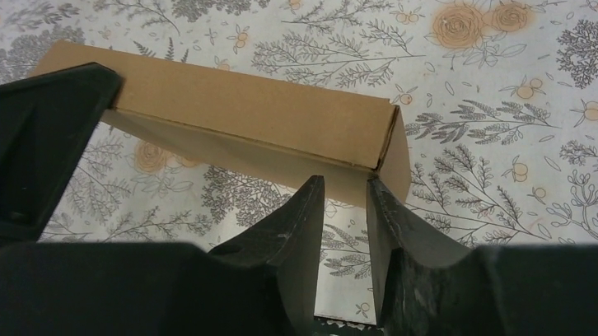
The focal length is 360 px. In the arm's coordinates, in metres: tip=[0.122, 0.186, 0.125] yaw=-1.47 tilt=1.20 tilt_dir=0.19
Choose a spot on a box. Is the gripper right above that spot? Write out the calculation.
Box: pixel (278, 130)
Going straight down, the gripper lands at: (382, 217)
Gap right in the picture ~ -0.028 m
Gap up in the picture ~ 0.024 m
Picture right, in the arm's axes = (cos(yaw), sin(yaw)) = (cos(-1.47), sin(-1.47)) = (0.101, -0.995)
Picture up, in the arm's axes = (-sin(yaw), cos(yaw)) = (0.995, 0.101)
Move = gap right * picture right + gap up * picture up = -0.028 * (0.101, -0.995) + 0.024 * (0.995, 0.101) = (0.021, 0.030) m
Goal = tip + move = (0.122, 0.186) + (0.021, 0.030) = (0.143, 0.216) m
Distance to move = sqrt(0.021**2 + 0.030**2) = 0.037 m
Lined up (within 0.02 m)? 0.037 >= 0.02, so no
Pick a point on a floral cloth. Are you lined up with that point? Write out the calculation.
Floral cloth: pixel (519, 37)
Going straight down, the gripper lands at: (382, 217)
Gap right in the picture ~ 0.113 m
Gap up in the picture ~ 0.138 m
Picture right, in the arm's axes = (cos(yaw), sin(yaw)) = (cos(-1.47), sin(-1.47)) = (0.101, -0.995)
Picture up, in the arm's axes = (-sin(yaw), cos(yaw)) = (0.995, 0.101)
Move = gap right * picture right + gap up * picture up = 0.113 * (0.101, -0.995) + 0.138 * (0.995, 0.101) = (0.149, -0.098) m
Goal = tip + move = (0.122, 0.186) + (0.149, -0.098) = (0.271, 0.088) m
Distance to move = sqrt(0.149**2 + (-0.098)**2) = 0.178 m
Lined up (within 0.02 m)? 0.178 >= 0.02, so no
